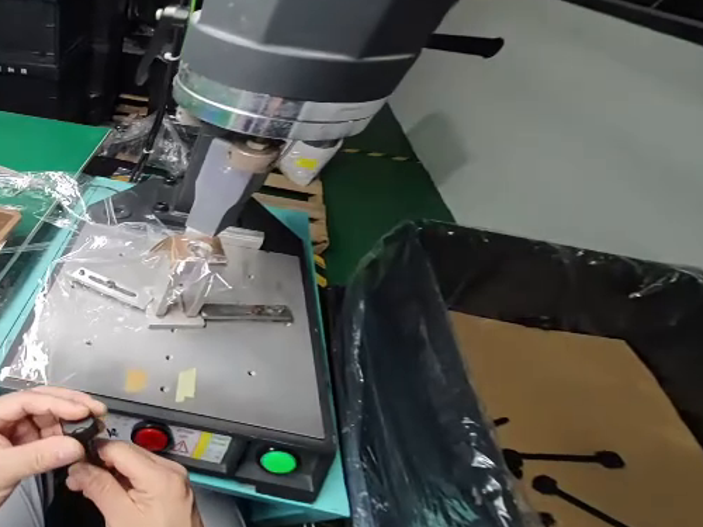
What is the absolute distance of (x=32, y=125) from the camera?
89.8cm

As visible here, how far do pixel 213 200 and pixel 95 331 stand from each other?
0.285 meters

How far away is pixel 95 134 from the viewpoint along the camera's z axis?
998 millimetres

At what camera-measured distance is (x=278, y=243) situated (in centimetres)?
79.7

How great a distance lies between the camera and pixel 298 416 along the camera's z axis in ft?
1.808

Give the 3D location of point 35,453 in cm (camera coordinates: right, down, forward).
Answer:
(-17.9, 16.3, 23.3)

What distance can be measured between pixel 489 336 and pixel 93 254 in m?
0.700

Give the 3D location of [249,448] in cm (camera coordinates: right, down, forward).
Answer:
(-10.6, 27.8, 52.7)

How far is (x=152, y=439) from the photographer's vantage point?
0.470 m

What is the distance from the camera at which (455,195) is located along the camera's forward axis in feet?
9.304

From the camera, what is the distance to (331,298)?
101.2 cm

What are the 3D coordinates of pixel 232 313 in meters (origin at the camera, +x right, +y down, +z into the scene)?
(-0.143, 0.091, 0.603)

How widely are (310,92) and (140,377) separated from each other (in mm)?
434

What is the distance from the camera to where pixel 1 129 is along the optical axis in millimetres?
843

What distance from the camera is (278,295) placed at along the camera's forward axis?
687 mm
